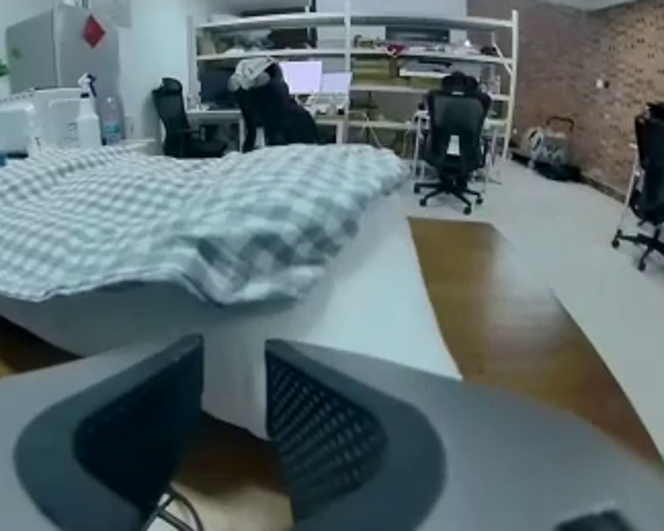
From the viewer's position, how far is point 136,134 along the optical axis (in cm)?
209.7

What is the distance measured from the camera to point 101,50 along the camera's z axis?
1151 millimetres

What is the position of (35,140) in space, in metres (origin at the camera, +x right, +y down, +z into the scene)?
(-0.938, -0.369, 0.632)

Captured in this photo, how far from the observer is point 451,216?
264.8 centimetres

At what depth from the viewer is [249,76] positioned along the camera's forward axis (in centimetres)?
180.0

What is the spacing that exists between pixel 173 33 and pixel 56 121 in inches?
110.34

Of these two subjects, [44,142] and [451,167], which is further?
[451,167]

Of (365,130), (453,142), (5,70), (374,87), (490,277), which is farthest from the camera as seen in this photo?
(365,130)

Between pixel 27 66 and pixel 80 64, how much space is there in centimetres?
33.8

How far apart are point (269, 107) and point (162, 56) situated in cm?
165.9

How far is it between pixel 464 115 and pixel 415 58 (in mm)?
1297

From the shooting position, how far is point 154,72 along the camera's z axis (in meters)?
2.12

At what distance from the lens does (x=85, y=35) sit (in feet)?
3.29

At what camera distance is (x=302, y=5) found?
405.3cm

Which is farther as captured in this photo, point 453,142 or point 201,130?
point 201,130

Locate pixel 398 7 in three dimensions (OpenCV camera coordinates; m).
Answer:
(1.482, -4.352, 4.389)

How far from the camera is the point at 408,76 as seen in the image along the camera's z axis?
308.6 cm

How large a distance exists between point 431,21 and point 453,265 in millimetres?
3736

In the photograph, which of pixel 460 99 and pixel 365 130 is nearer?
pixel 460 99

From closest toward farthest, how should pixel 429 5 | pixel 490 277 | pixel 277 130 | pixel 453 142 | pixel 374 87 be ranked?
pixel 490 277 < pixel 277 130 < pixel 453 142 < pixel 374 87 < pixel 429 5

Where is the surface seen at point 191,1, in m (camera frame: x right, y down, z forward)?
(-1.570, -3.289, 2.657)

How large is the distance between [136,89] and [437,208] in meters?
2.85

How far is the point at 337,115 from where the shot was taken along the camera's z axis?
8.283 feet
